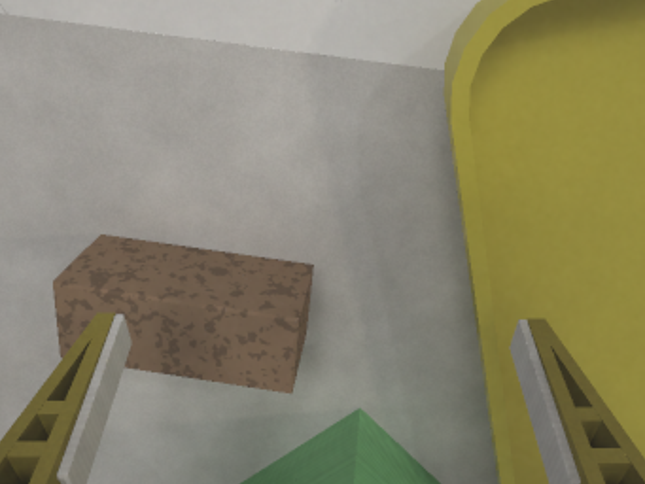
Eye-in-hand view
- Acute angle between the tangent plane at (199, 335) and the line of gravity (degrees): 90
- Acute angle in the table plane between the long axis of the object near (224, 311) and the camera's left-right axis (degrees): 6
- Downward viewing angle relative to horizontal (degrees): 62
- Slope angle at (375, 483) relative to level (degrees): 90
